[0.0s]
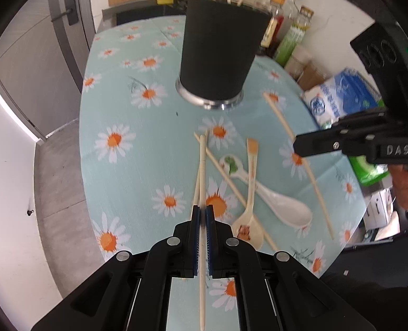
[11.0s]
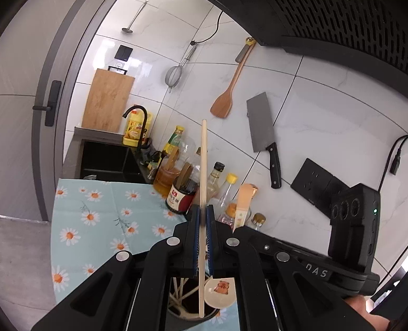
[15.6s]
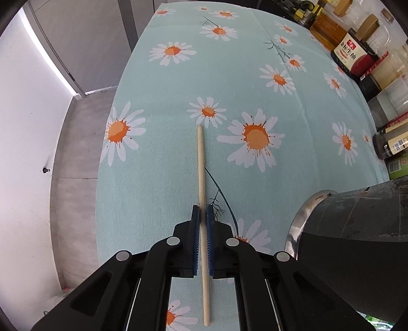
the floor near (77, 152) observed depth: 39.3in
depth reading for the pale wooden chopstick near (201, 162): 5.5in
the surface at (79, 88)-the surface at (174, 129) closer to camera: the surface at (174, 129)
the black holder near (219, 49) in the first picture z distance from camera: 6.1in
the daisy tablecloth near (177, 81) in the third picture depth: 6.4in
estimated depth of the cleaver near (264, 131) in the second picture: 17.5in
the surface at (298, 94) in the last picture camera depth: 6.9in
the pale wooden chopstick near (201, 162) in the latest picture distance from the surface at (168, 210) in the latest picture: 1.9in
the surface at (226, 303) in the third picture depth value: 4.2in
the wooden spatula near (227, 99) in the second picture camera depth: 22.4in
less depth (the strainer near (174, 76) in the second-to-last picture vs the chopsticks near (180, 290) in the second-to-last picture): the chopsticks
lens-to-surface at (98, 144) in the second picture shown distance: 31.8in
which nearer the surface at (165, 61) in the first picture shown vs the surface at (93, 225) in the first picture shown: the surface at (93, 225) in the first picture shown
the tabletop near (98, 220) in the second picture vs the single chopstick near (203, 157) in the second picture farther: the tabletop
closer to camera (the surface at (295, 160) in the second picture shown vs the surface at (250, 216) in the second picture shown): the surface at (295, 160) in the second picture shown
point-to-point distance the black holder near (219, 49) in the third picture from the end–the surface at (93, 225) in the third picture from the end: 10.1in
